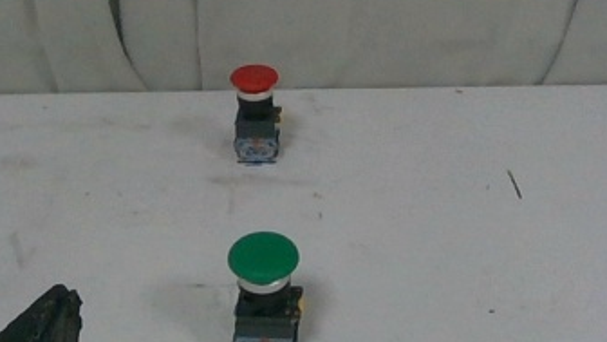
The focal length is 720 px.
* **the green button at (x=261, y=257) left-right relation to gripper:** Left
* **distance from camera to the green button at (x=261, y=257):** 38.4 centimeters
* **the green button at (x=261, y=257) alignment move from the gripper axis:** Left by 2.1 centimeters, down by 18.3 centimeters
